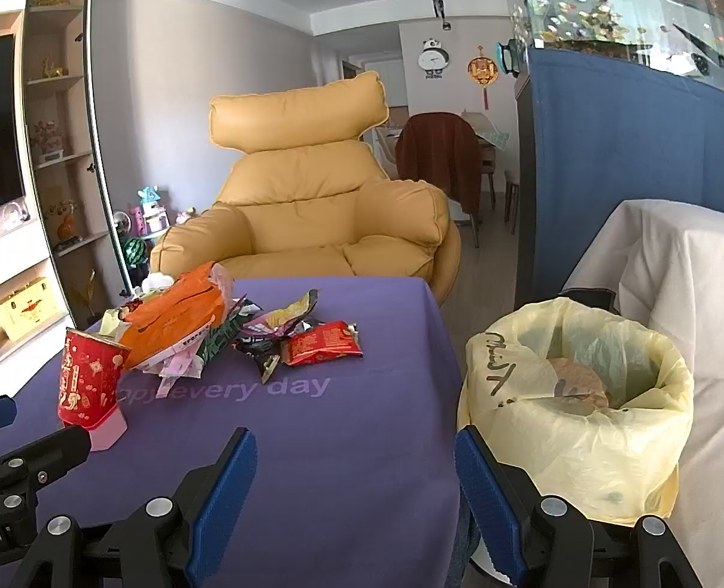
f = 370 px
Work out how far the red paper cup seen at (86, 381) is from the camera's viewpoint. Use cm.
25.5 centimetres
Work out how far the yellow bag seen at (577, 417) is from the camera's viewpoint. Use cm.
22.9 centimetres
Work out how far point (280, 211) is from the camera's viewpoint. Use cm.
116.7 centimetres
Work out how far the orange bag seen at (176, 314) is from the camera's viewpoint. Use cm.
35.7 centimetres
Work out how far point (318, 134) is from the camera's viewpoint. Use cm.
122.4 centimetres
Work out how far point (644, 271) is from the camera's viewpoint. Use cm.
40.8 centimetres
